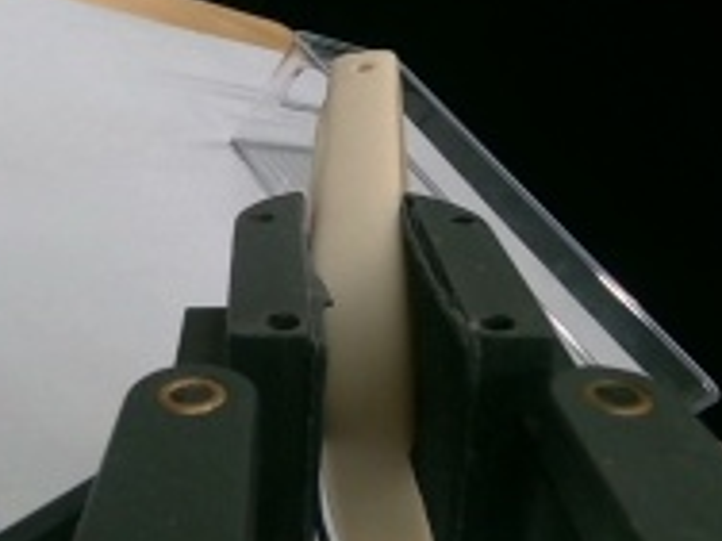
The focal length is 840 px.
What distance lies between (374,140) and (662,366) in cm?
31.9

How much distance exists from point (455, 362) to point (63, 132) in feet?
1.06

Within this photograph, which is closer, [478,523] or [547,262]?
[478,523]

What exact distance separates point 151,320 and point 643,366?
0.24m

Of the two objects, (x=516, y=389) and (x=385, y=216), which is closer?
(x=516, y=389)

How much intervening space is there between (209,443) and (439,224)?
0.167 feet

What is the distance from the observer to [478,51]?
137.9 centimetres

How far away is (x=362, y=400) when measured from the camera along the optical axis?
9.4 cm

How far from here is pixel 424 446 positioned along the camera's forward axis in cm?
9.3

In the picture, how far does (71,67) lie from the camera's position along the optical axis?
0.41m

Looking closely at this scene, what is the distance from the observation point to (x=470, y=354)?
80 millimetres

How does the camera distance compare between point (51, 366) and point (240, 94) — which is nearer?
point (51, 366)

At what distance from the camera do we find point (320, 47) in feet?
1.44

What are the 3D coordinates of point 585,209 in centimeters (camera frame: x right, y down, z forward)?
(34.0, -9.7, 131.8)

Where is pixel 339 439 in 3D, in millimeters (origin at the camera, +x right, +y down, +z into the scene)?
(-3, 19, 95)

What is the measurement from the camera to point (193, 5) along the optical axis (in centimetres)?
63.6

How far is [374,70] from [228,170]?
0.27 m

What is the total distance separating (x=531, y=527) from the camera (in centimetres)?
8.3

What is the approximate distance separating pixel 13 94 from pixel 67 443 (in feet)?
0.62

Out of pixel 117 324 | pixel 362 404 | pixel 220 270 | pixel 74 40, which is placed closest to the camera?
pixel 362 404

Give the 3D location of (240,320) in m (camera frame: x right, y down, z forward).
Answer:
(-0.012, 0.005, 0.082)

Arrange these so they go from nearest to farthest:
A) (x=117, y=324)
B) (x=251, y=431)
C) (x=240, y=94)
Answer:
(x=251, y=431)
(x=117, y=324)
(x=240, y=94)

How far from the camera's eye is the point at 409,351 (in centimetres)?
9.5
